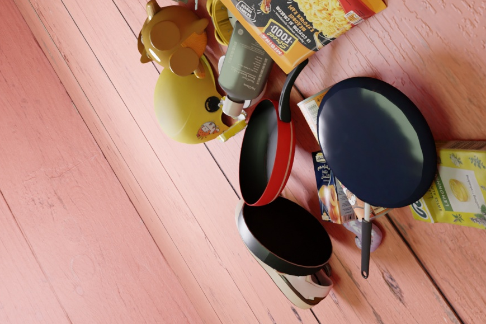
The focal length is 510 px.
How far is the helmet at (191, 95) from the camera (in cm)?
125.9
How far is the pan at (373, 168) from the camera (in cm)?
76.2
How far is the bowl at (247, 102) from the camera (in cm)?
101.4
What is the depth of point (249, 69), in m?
0.897
